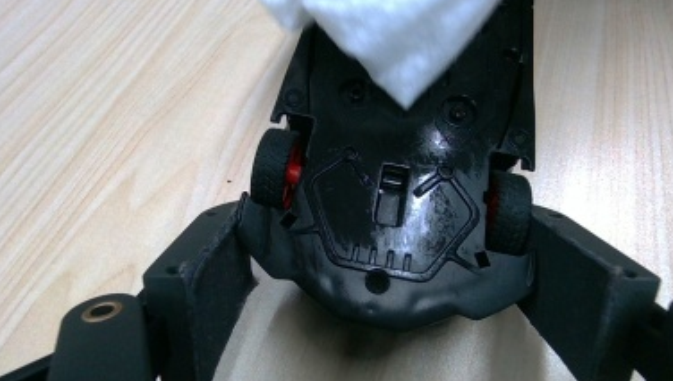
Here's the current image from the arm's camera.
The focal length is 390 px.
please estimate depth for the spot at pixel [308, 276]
7.8 centimetres
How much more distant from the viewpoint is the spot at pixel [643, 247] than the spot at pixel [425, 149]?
2.3 centimetres
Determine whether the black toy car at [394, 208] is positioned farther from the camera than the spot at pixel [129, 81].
No
